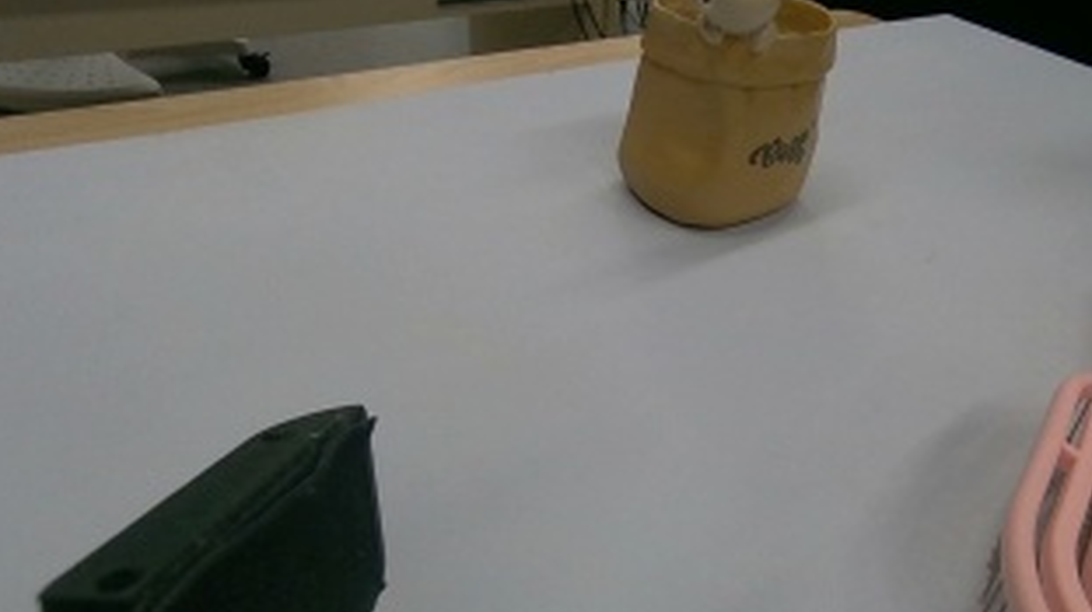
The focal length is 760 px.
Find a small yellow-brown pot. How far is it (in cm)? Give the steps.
Position in the image: (722, 103)
Opposite edges: (635, 88), (817, 125)
Apparent size = sqrt((817 - 635)**2 + (125 - 88)**2) = 186 px
Real size ~ 7.5 cm
Distance = focal length * real size / apparent size = 760 * 7.5 / 186 = 30.6 cm
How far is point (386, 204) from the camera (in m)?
0.306
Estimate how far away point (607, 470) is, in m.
0.207
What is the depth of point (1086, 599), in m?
0.157
